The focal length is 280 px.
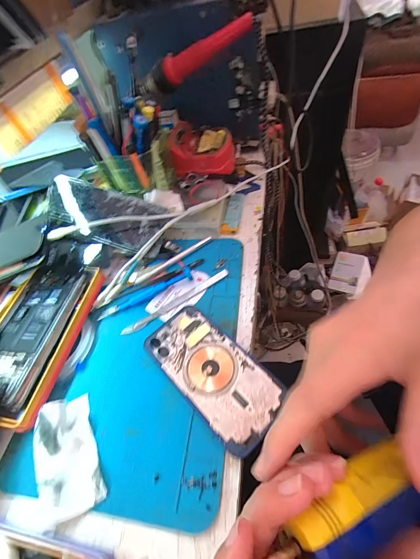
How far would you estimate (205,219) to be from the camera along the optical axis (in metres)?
0.38

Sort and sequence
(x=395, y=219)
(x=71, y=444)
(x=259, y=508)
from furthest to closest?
(x=395, y=219) > (x=71, y=444) > (x=259, y=508)

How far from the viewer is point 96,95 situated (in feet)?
1.02

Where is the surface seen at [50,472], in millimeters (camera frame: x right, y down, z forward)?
(-130, 158, 231)

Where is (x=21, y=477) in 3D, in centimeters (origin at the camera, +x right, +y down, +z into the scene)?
(-16.0, 16.9, 24.1)

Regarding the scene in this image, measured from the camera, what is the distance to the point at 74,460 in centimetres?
23.6

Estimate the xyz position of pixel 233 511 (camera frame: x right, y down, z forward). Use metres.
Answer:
(0.017, 0.168, 0.205)

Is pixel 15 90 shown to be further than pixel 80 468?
Yes

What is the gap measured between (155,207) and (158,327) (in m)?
0.16

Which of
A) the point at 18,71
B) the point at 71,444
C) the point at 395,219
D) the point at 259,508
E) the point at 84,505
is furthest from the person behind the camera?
the point at 395,219

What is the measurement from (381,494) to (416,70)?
235.7 centimetres

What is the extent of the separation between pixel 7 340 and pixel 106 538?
217mm

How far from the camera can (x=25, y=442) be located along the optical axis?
0.847 ft

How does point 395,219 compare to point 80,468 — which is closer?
point 80,468

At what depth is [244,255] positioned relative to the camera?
0.36m

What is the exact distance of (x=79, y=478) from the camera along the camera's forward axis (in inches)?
9.00

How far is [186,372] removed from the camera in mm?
268

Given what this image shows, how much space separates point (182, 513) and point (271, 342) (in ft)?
3.24

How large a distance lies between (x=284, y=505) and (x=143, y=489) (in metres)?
0.14

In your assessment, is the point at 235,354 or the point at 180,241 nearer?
the point at 235,354

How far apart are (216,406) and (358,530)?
129 millimetres

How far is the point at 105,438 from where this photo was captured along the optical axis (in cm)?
24.7

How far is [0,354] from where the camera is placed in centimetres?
29.9
